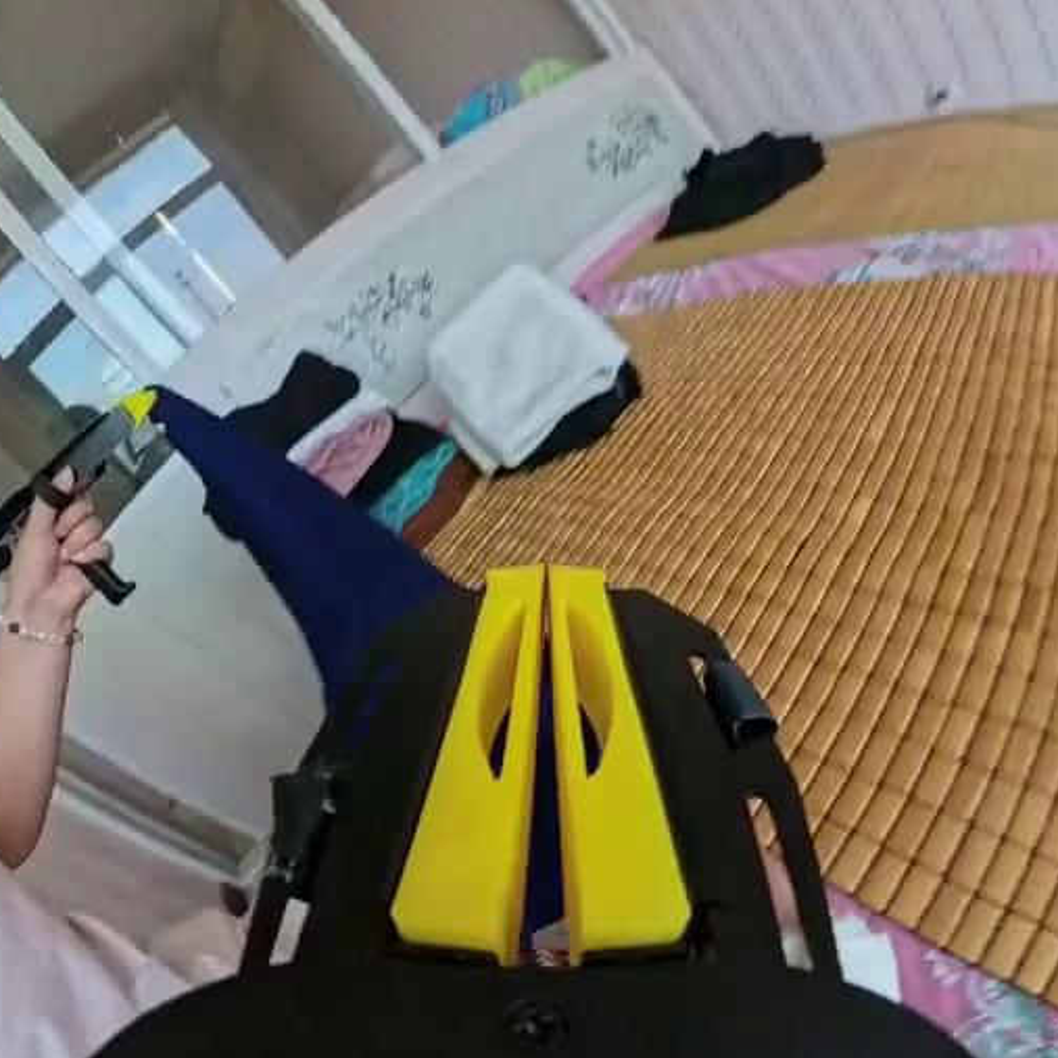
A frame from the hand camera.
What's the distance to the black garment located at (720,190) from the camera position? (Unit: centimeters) 129 cm
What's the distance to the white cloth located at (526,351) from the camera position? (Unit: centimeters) 84 cm
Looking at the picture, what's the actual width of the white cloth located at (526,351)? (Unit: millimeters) 265 mm
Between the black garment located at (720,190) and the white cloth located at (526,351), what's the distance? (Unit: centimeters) 93 cm
